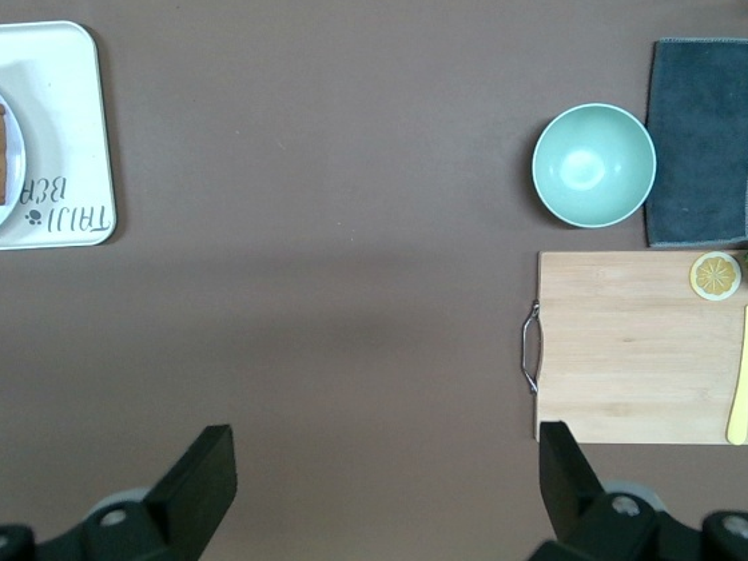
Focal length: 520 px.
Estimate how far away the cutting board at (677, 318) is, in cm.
64.0
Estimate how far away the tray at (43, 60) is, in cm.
62.2
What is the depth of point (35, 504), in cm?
67.3
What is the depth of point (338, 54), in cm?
60.2
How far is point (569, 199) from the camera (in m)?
0.595
